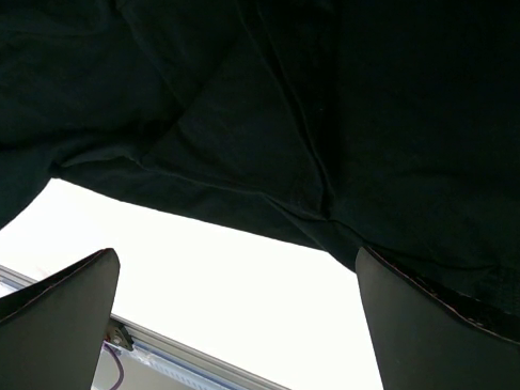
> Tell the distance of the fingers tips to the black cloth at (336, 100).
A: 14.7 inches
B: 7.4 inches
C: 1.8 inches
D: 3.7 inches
D: 3.7 inches
